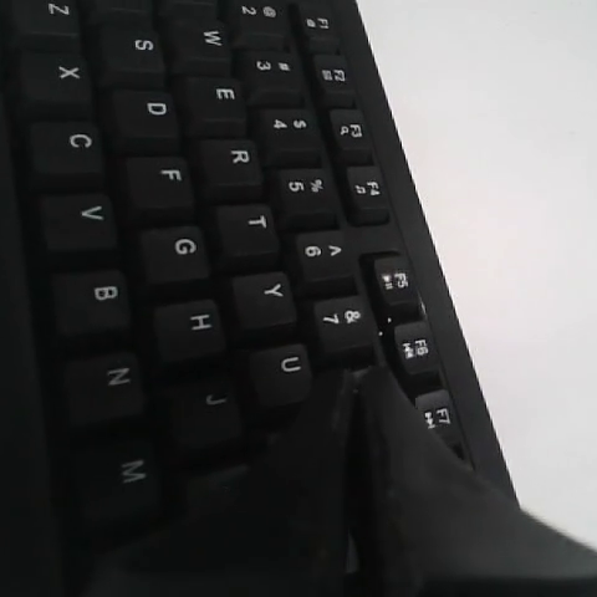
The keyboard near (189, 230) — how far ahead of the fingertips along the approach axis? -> around 41 mm
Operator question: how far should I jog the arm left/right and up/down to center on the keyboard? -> left 39 mm, up 32 mm
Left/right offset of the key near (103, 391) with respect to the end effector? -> left 51 mm
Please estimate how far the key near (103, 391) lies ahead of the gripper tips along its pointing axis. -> around 10 mm
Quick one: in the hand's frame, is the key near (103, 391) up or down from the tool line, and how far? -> up 7 mm
